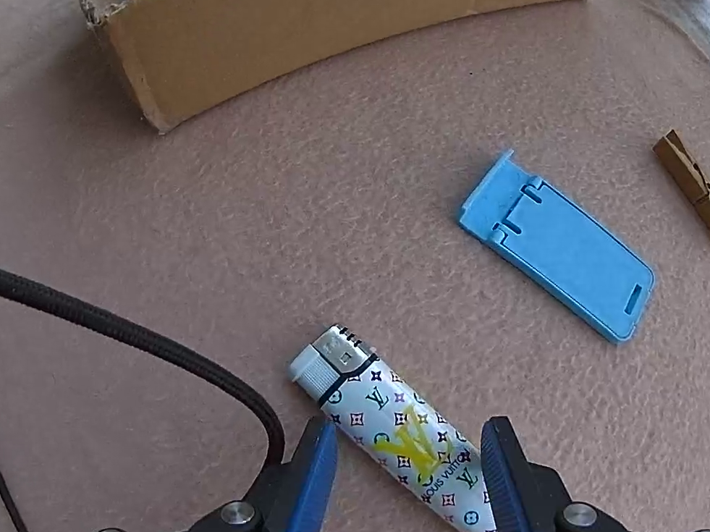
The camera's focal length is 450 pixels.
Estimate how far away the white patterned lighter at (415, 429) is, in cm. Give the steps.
Physical span ~ 2.2 cm
Endpoints: (382, 466), (433, 409)
Span in the image = sqrt((433 - 382)**2 + (466 - 409)**2) = 76 px
Depth = focal length * physical span / span in the image = 450 * 2.2 / 76 = 13.0 cm
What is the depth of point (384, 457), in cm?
12.3
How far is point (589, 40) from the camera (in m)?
0.194
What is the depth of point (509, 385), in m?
0.142
